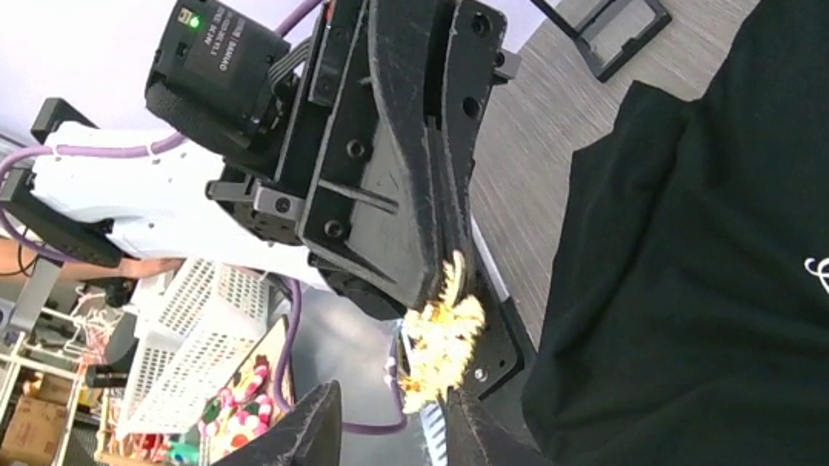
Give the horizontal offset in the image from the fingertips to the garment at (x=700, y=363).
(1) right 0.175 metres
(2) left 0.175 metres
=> 1
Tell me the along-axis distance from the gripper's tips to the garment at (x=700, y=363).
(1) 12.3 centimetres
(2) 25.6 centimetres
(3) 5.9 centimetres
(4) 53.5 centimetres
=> 1
